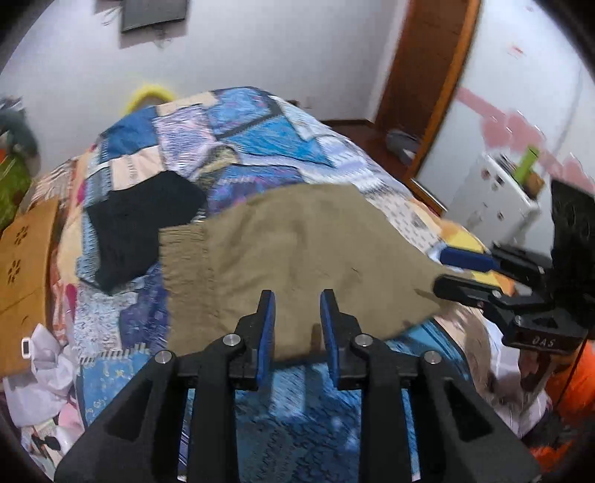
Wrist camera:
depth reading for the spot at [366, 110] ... 2.186 metres.
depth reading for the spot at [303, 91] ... 1.622 metres.
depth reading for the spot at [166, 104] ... 0.597 metres.
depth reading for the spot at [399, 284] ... 0.234 metres.
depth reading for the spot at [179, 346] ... 0.163 metres.
